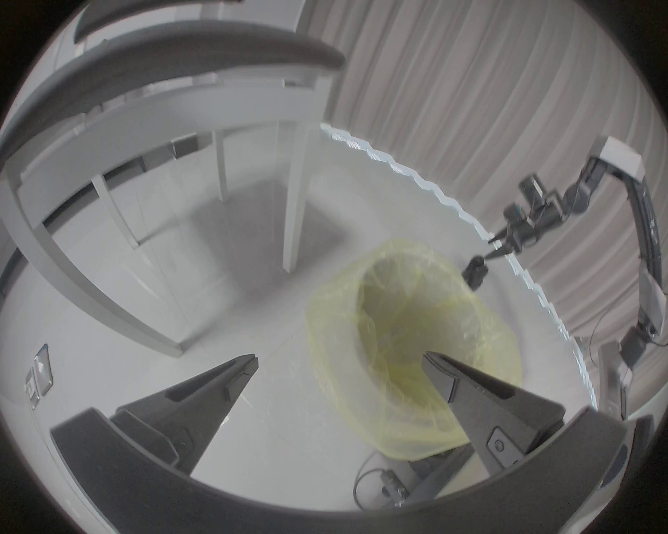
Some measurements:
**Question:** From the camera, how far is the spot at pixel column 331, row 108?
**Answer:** About 1226 mm.

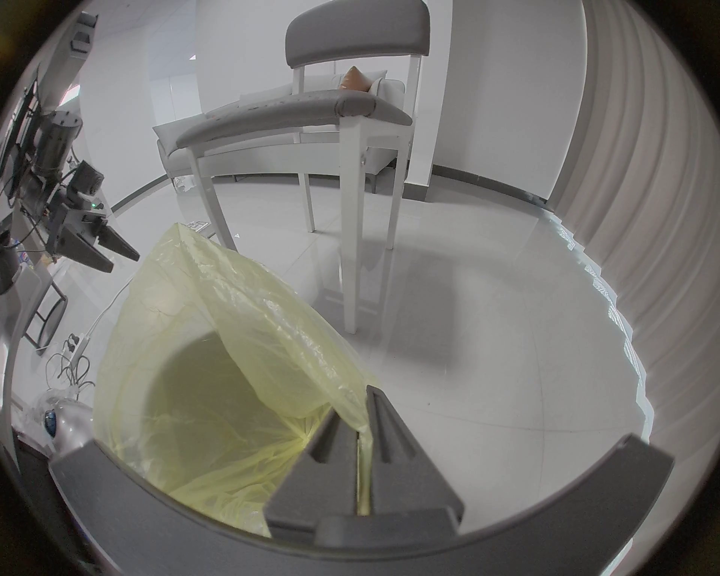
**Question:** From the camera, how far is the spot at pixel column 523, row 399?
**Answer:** About 332 mm.

